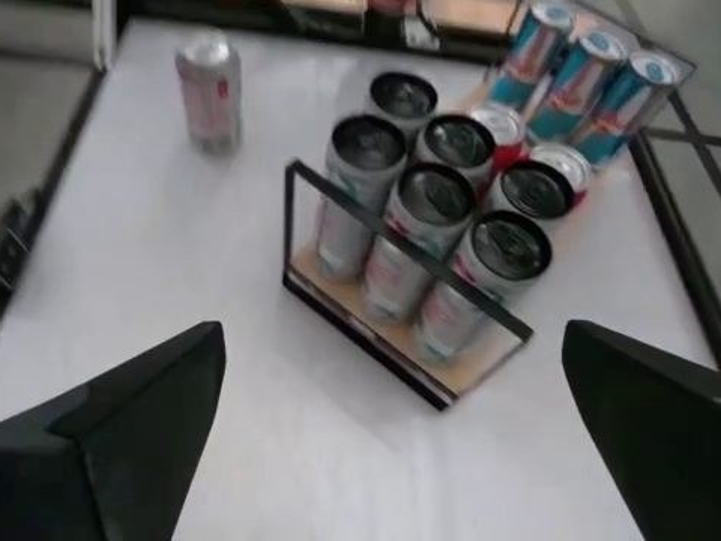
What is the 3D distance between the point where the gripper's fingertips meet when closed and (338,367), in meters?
0.366

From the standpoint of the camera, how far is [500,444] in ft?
1.488

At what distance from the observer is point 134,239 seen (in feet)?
1.642

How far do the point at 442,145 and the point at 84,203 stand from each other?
39.0 centimetres

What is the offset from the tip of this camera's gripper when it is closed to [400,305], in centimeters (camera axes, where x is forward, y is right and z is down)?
(29.8, 2.4, 1.2)

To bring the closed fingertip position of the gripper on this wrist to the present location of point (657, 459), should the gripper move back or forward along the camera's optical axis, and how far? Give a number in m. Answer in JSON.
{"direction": "back", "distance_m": 0.031}

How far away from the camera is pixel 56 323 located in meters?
0.442

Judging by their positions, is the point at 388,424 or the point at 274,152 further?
the point at 274,152

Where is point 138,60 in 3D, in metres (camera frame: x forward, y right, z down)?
(0.648, -0.301, -0.285)

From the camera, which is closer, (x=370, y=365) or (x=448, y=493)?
(x=448, y=493)

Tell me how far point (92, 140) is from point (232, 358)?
321mm

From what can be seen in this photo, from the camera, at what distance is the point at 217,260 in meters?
0.504

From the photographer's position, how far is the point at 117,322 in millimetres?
453

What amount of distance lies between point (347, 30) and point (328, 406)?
548mm

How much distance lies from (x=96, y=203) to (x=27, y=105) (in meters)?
1.401

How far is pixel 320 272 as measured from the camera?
455 millimetres

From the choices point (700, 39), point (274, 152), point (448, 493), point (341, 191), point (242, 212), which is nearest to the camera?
point (341, 191)

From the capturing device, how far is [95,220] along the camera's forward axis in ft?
1.658

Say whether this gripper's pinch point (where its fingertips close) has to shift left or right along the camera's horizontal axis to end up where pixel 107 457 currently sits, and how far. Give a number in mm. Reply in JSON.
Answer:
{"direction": "left", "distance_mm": 44}

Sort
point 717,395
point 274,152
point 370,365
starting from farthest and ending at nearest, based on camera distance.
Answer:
point 274,152 → point 370,365 → point 717,395

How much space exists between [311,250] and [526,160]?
213 millimetres

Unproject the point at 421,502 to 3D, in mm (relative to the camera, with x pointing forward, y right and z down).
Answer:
(416, 52, 198)

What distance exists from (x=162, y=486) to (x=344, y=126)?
298 mm

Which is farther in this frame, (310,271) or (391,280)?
(310,271)

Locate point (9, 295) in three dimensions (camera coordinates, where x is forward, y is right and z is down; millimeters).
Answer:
(445, -328, 23)

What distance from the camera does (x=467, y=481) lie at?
1.415 ft

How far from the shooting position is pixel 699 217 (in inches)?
73.36
